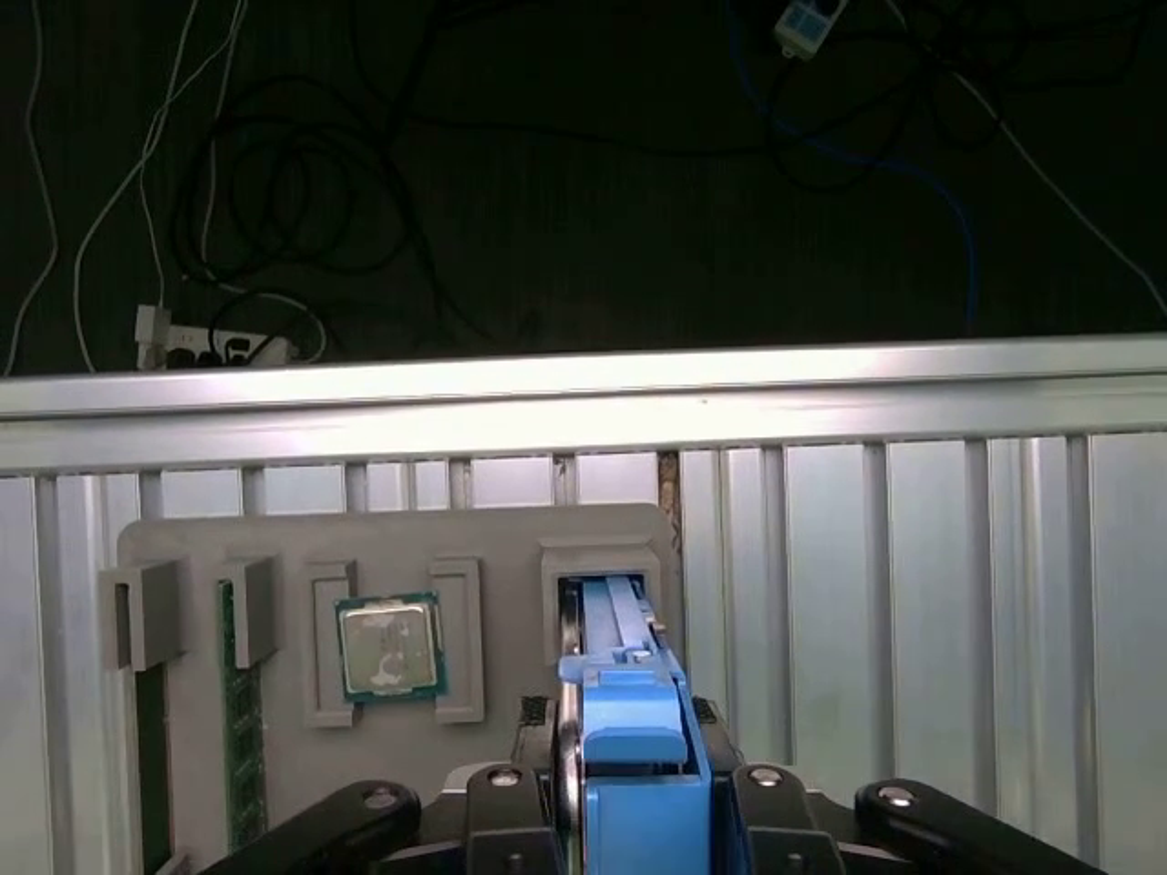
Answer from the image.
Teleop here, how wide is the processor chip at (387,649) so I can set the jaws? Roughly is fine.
Close to 4 cm.
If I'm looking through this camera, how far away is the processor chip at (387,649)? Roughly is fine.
The depth is 26 cm.
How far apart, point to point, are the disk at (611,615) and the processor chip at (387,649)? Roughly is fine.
About 10 cm, straight-line.
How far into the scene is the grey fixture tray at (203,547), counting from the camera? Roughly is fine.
It's 27 cm away.
